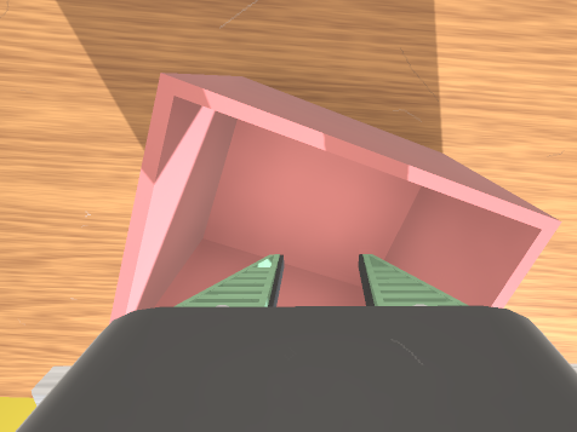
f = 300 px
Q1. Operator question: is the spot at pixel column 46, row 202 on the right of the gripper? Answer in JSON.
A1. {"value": false}

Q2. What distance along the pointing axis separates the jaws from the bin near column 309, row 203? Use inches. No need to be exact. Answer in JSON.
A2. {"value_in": 3}

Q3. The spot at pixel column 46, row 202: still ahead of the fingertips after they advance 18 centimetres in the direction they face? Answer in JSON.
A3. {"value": false}

